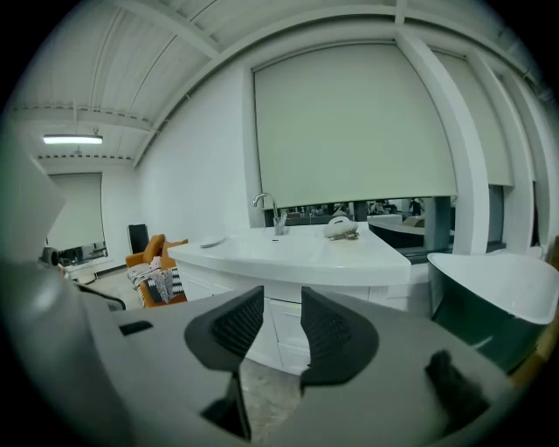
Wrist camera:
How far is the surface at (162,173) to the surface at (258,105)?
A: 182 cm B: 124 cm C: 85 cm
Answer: A
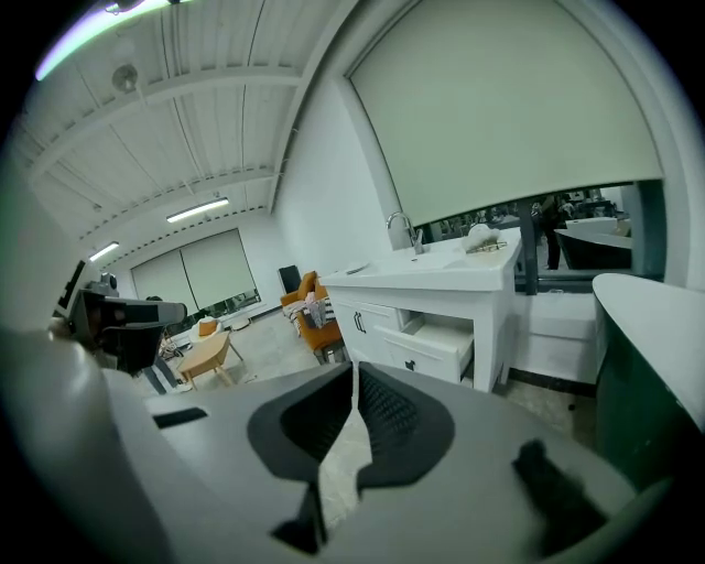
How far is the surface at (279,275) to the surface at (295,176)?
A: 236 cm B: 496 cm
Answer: A
